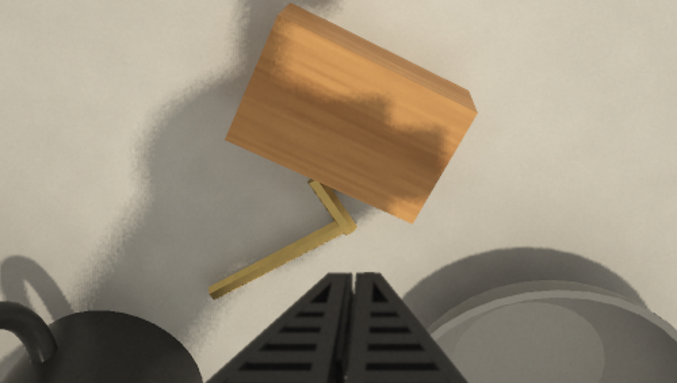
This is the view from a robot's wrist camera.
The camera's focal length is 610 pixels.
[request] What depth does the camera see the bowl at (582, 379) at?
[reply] Roughly 25.9 centimetres.
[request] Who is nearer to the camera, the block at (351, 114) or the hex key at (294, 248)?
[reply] The block.
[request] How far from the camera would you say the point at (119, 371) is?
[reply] Roughly 24.1 centimetres.
